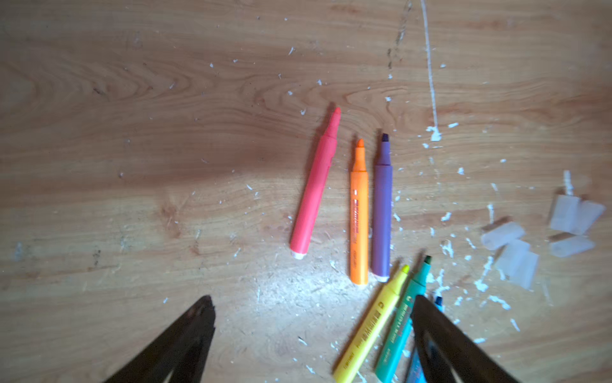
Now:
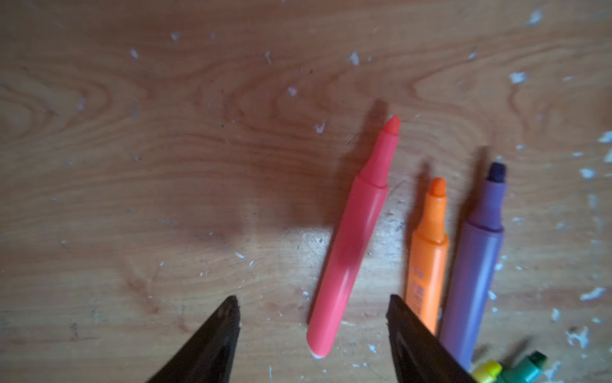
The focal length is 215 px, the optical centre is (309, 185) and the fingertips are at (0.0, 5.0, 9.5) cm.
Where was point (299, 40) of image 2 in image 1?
[294, 71]
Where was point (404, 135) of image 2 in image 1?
[343, 119]
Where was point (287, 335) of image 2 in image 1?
[275, 255]
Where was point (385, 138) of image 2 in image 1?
[334, 115]
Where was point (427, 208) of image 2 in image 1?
[356, 154]
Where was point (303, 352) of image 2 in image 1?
[284, 271]
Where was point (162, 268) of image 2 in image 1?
[193, 196]
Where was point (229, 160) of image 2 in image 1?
[252, 124]
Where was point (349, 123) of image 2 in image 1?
[317, 111]
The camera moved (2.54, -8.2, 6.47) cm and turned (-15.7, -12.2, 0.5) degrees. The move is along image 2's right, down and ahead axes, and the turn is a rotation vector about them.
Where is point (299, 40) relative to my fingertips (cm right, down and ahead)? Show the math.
Match in image 1: (294, 71)
Lens distortion: small, but non-square pixels can throw off triangulation
Depth ~ 8.2 cm
Right of the camera ~ -0.4 cm
Down from the camera ~ -5.2 cm
From the fingertips = (right, down, depth) - fingertips = (-0.4, -5.2, 8.2) - (0.0, 5.0, 9.5) = (-0.4, -10.2, -1.3) cm
Between the fingers? no
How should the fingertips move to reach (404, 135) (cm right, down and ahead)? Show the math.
Match in image 1: (343, 119)
Lens distortion: small
With the camera's turn undone = (343, 119) rotated by (15.7, 12.2, -0.5) degrees = (400, 39)
Disparity in y = 39 - 135 = -96 px
Pixels from centre = 39 - 185 = -146 px
Depth = (focal length * move down - pixels from centre * move ahead) / disparity = (215 * (-8.2) - (-146) * 6.47) / (-96) = (-1763 - (-944.62)) / (-96) = -818.38 / (-96) = 8.5 cm
Right of the camera ~ 3.7 cm
Down from the camera ~ -1.8 cm
From the fingertips = (right, down, depth) - fingertips = (3.7, -1.8, 8.5) - (0.0, 5.0, 9.5) = (3.7, -6.8, -1.0) cm
Between the fingers? no
